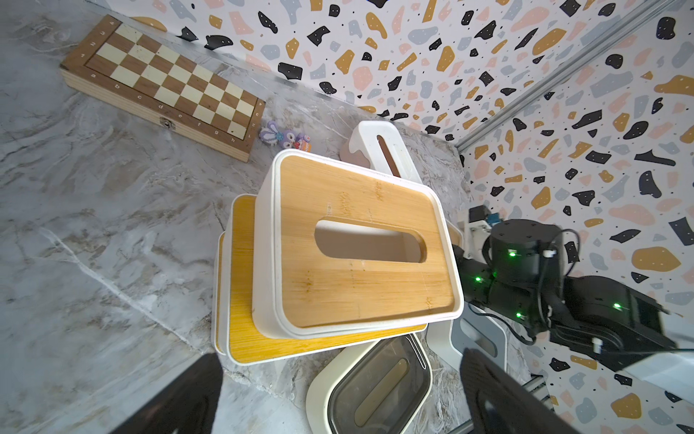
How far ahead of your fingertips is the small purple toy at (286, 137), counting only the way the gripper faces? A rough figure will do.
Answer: 42 cm
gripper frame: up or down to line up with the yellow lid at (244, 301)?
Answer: down
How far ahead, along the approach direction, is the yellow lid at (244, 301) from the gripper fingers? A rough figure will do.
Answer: 8 cm
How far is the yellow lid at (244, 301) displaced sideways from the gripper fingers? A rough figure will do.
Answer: left by 7 cm
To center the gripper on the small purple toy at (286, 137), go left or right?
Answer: left
